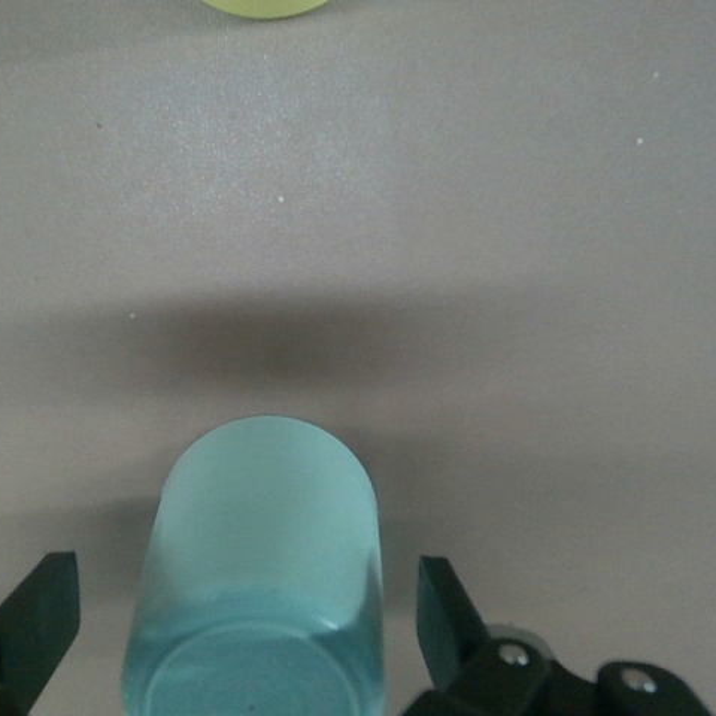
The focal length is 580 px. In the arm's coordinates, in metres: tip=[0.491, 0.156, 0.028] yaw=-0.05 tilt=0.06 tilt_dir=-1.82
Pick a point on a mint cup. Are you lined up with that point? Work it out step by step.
Mint cup: at (255, 622)
Going straight down, the gripper lands at: (253, 570)
Gap right in the picture ~ 0.004 m
Gap up in the picture ~ 0.017 m (as if seen from straight overhead; perspective puts the point's pixel below the landing spot)
Picture right, in the arm's axes = (cos(yaw), sin(yaw)) = (cos(-0.05), sin(-0.05)) = (0.999, -0.050)
Picture up, in the arm's axes = (-sin(yaw), cos(yaw)) = (0.050, 0.999)
Move = gap right * picture right + gap up * picture up = 0.004 * (0.999, -0.050) + 0.017 * (0.050, 0.999) = (0.005, 0.017) m
New position = tip + move = (0.491, 0.156) + (0.005, 0.017) = (0.496, 0.173) m
Distance to move = sqrt(0.005**2 + 0.017**2) = 0.018 m
Lined up (within 0.02 m)? 0.018 < 0.02, so yes
